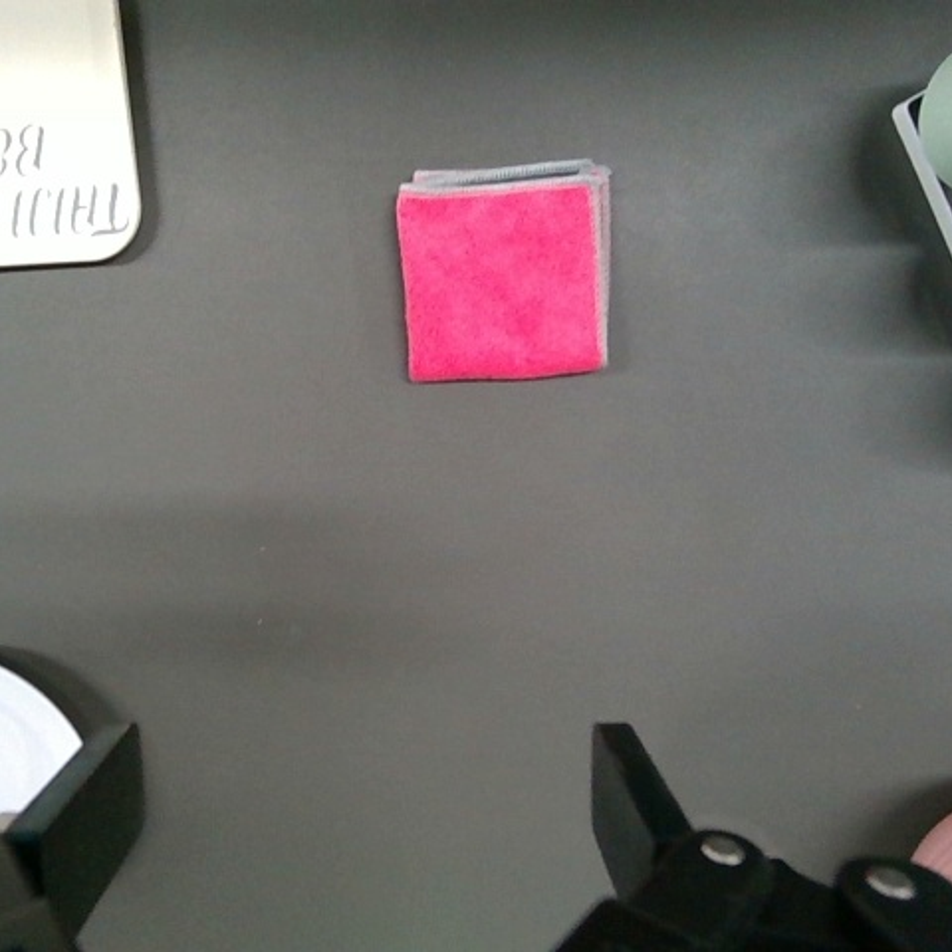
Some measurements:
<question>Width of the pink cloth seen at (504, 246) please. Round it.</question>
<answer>About 12 cm.</answer>
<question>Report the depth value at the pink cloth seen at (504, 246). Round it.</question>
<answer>About 45 cm.</answer>
